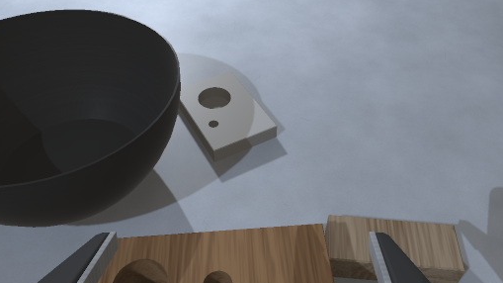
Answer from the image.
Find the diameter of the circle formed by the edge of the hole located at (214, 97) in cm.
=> 2.5
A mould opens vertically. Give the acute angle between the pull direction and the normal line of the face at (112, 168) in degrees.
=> 86
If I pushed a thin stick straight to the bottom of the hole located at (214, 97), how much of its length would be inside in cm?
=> 1.0
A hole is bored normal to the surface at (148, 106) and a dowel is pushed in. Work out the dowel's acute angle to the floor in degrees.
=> 33
